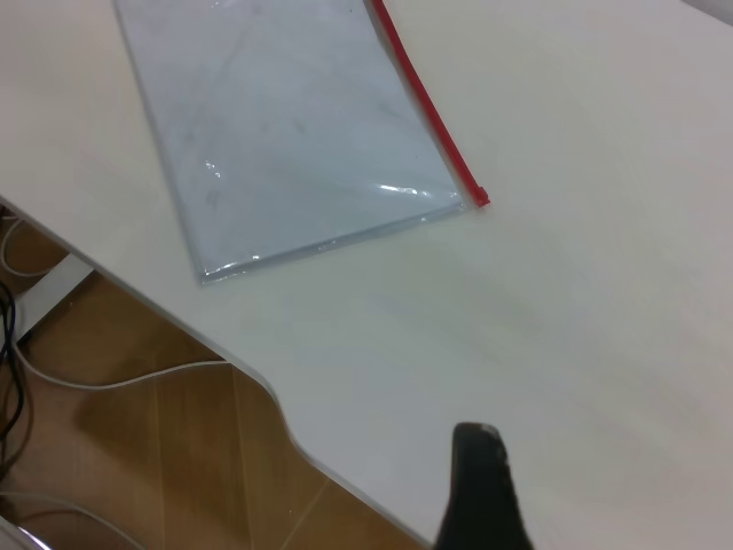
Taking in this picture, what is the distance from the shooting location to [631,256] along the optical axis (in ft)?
1.816

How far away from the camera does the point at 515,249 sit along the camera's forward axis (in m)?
0.547

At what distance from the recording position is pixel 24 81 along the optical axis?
580 millimetres

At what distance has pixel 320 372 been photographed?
0.484 m

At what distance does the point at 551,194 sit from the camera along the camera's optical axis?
0.575 m

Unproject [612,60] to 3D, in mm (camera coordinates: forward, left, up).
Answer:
(653, -234, 205)

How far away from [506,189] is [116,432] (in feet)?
3.059

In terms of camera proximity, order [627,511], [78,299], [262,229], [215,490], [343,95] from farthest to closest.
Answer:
[78,299] > [215,490] > [343,95] > [262,229] > [627,511]

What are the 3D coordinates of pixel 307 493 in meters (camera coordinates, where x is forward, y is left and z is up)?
(1.215, 0.092, -0.369)

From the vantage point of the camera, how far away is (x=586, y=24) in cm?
67.3

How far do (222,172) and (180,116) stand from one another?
67 millimetres

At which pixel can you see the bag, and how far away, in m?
[285, 127], 0.581 m

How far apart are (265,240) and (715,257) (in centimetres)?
35.6

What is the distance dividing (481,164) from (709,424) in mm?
261

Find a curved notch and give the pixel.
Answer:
(276, 413)

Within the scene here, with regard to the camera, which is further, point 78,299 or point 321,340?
point 78,299

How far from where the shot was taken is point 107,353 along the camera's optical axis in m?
1.309

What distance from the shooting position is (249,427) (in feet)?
4.134

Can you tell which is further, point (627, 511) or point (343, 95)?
point (343, 95)
